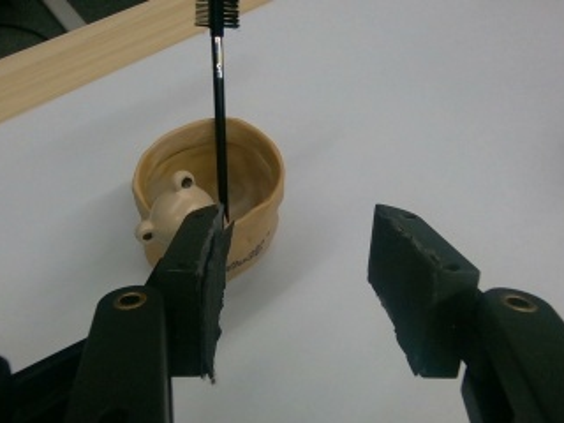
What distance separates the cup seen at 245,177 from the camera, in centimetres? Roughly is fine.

about 24 cm

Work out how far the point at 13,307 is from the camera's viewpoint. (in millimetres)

about 222 mm

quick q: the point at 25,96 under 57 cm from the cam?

yes

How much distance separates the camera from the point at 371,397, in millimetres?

about 224 mm

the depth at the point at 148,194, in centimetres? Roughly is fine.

about 19 cm

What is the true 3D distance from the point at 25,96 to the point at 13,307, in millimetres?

about 201 mm

